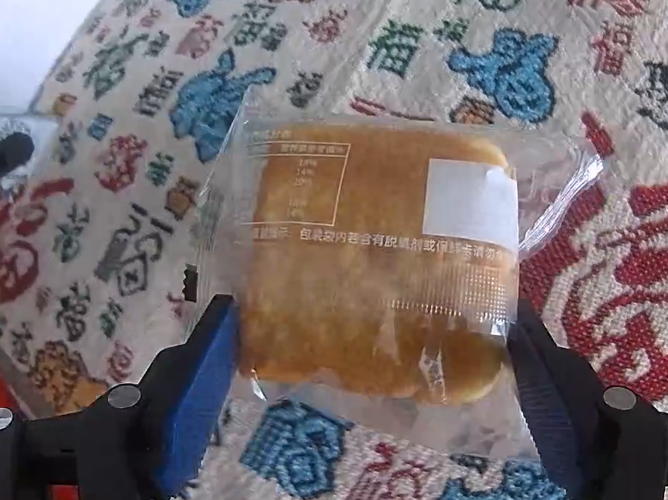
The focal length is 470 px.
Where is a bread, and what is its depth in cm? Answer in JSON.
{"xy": [337, 308], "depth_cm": 11.1}
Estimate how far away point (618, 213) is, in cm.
18.7
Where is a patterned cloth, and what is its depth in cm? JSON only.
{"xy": [631, 49], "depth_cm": 21.0}
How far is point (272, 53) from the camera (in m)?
0.281
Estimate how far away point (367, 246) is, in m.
0.114
